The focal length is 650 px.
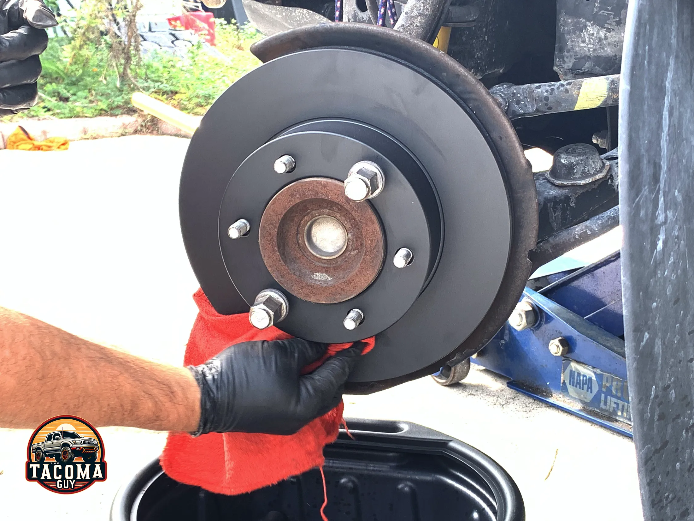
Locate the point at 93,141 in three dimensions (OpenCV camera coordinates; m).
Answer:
(-1.97, -0.92, 5.05)

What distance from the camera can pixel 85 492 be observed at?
50.4 inches

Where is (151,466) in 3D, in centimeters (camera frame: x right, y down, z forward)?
(-31, 32, 103)

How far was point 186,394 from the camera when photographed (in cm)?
80

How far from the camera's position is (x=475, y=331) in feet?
2.70

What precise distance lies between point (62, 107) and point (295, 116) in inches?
208

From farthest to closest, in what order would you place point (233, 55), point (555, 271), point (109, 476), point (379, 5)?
1. point (233, 55)
2. point (555, 271)
3. point (109, 476)
4. point (379, 5)

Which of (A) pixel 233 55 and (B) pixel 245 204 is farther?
(A) pixel 233 55

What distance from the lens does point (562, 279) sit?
1589mm

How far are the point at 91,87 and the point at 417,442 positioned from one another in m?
5.69

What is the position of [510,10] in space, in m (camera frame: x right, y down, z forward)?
(0.28, -0.43, 1.12)

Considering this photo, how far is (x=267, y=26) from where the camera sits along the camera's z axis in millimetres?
1400

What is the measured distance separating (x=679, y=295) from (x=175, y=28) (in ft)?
25.2

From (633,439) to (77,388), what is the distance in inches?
22.6

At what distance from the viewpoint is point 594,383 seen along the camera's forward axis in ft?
4.69

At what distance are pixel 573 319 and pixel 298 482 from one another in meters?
0.73

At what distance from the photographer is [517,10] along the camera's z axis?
1.13m

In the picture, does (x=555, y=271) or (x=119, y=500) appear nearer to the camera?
(x=119, y=500)

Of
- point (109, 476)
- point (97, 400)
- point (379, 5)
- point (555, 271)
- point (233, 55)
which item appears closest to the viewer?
point (97, 400)

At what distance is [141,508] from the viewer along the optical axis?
3.18 feet

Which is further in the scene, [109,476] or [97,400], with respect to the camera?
[109,476]

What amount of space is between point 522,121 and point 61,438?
1.00m

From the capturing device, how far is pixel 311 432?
0.87 meters
